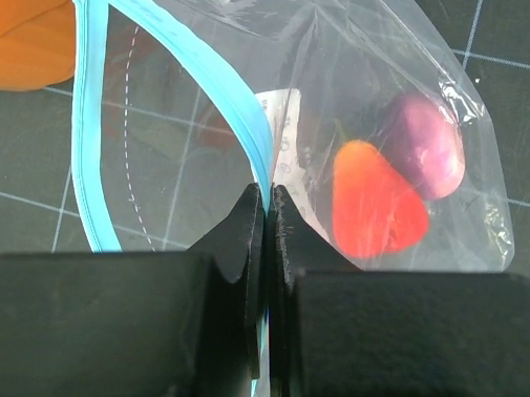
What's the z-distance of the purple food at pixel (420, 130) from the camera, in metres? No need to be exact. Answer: Roughly 0.35 metres from the viewpoint.
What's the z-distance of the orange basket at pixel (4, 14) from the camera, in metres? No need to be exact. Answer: Roughly 0.25 metres from the viewpoint.
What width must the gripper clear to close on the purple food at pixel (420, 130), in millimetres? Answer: Somewhere near 65 millimetres.
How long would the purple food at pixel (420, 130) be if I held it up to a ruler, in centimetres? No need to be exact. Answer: Around 9 centimetres, longest side.
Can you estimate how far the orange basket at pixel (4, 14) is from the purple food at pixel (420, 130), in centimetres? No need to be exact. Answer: Close to 32 centimetres.
